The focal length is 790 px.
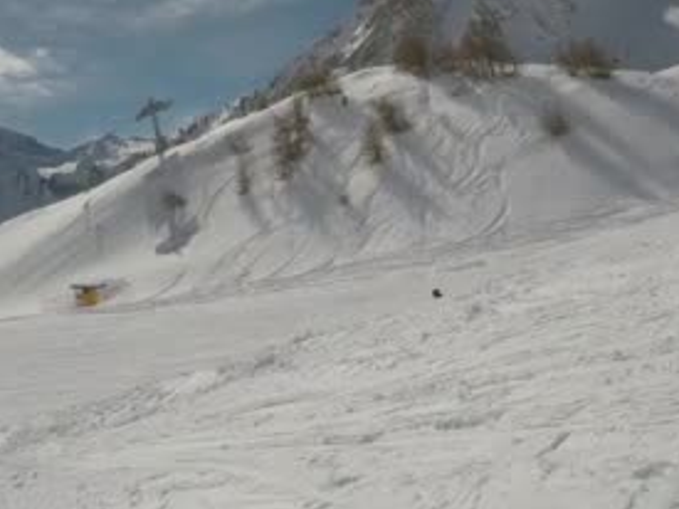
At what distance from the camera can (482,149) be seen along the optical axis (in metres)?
27.6

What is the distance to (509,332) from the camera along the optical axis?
899 cm

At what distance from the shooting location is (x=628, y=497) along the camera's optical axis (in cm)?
430

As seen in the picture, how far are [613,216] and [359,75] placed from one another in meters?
18.4

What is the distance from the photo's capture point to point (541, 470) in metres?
4.92

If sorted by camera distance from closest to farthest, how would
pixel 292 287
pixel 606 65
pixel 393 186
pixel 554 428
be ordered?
pixel 554 428, pixel 292 287, pixel 393 186, pixel 606 65

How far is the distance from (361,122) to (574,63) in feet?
30.5

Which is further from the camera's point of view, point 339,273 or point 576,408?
point 339,273

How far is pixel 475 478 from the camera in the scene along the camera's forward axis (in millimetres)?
5108

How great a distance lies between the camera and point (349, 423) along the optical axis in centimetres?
706

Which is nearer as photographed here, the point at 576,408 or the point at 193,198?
the point at 576,408

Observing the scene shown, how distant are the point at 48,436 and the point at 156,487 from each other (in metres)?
3.91

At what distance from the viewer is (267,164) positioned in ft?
100

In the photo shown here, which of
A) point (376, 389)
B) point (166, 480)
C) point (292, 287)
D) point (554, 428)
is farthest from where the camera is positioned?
point (292, 287)

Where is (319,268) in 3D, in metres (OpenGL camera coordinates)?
(-0.57, -0.38, -23.25)

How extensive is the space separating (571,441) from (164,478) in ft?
11.4

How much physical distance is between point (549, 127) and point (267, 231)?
10678 millimetres

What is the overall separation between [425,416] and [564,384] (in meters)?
1.18

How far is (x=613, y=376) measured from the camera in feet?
20.9

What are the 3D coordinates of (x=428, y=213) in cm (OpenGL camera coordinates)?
(284, 131, -2492)

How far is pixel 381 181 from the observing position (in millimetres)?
27146

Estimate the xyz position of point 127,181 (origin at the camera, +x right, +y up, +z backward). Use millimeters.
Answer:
(-9071, 3143, -33723)
